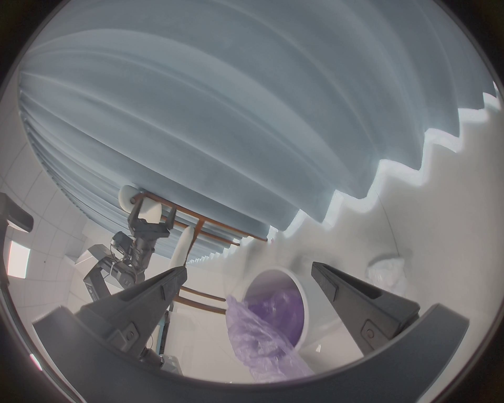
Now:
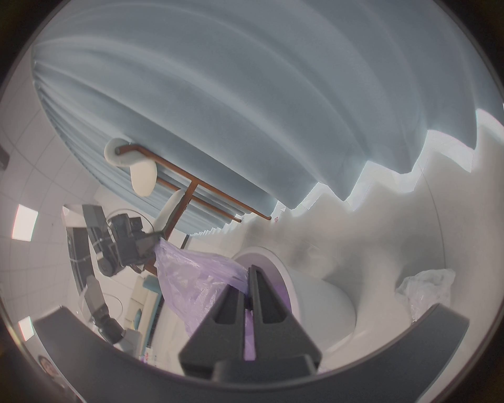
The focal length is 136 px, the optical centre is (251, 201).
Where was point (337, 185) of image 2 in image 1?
[314, 213]
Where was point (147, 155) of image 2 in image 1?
[156, 200]
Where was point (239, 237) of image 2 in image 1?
[241, 259]
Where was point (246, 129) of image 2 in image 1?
[244, 179]
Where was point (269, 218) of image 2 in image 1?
[266, 240]
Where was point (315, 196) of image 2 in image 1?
[300, 220]
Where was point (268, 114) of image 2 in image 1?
[265, 179]
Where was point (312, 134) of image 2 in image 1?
[294, 185]
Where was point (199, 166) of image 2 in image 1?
[205, 207]
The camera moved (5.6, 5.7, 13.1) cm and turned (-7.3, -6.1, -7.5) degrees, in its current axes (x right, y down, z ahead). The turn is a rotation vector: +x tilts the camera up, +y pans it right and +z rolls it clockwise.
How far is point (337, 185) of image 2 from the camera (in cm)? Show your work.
Same point in image 1: (314, 213)
Lens distortion: too large to triangulate
Depth: about 30.2 cm
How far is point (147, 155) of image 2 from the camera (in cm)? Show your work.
Same point in image 1: (156, 200)
Lens distortion: too large to triangulate
Depth: about 44.7 cm
